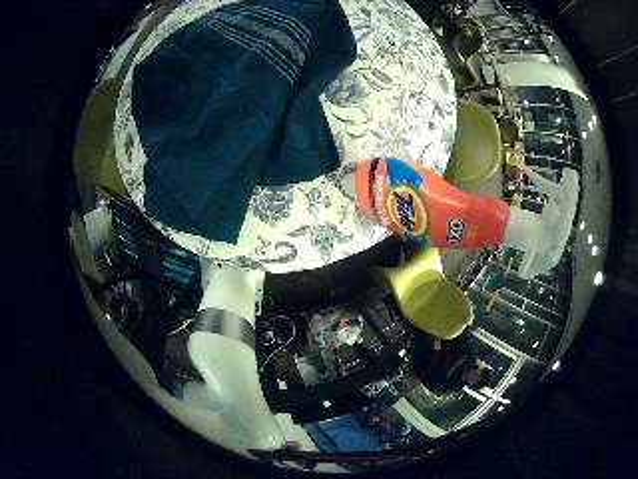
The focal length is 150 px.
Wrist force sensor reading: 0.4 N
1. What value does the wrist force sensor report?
0.4 N
2. Can you tell if the spot at pixel (x=302, y=252) is closer to the camera than the orange spray bottle at pixel (x=427, y=206)?
no
3. Which lies at the greater depth: the spot at pixel (x=413, y=284) or the spot at pixel (x=280, y=70)?
spot at pixel (x=413, y=284)
4. Distance of the spot at pixel (x=276, y=124) from the lens? [centimetres]
16.9
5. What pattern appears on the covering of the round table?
The table covering bears a grey floral pattern on a pale background.
6. the depth at the dark blue cloth at pixel (x=234, y=110)? [centimetres]
14.6
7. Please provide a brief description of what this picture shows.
The picture is a wide-angle view of a round table bearing a dark blue cloth, with an orange Tide spray bottle near its edge and yellow-green chairs in a cluttered indoor space.
